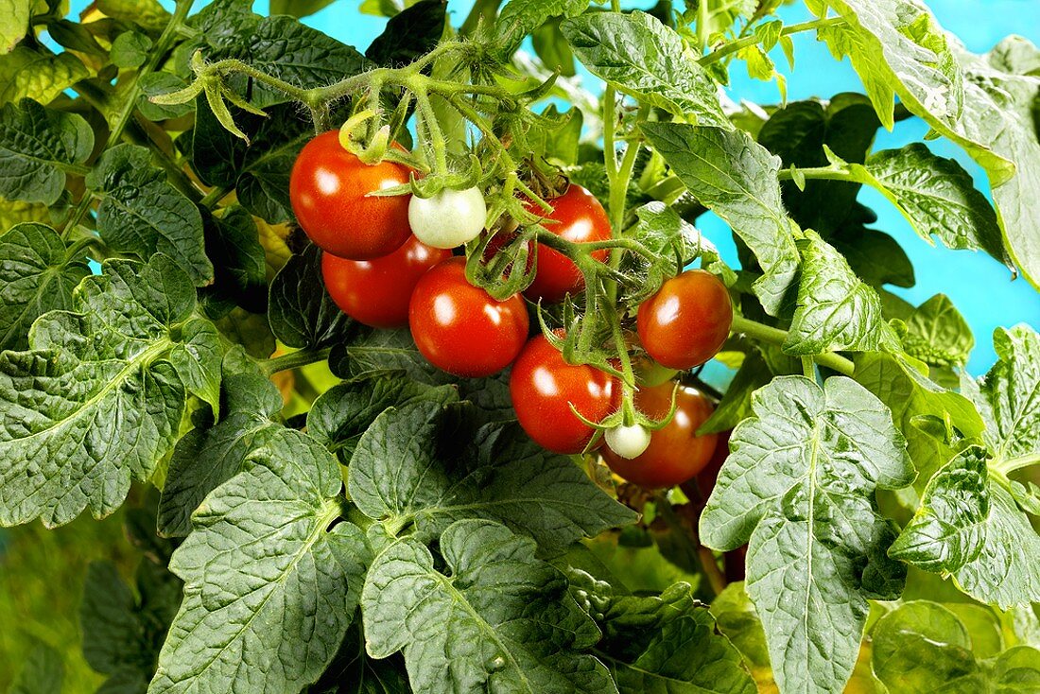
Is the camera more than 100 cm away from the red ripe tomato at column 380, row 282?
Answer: No.
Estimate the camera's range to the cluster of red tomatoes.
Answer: 39 cm.
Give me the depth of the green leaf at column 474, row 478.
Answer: 40 cm.
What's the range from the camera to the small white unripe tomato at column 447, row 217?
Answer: 36 cm.
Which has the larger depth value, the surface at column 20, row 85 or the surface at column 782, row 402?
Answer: The surface at column 20, row 85.
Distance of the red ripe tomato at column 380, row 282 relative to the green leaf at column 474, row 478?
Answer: 6 cm.
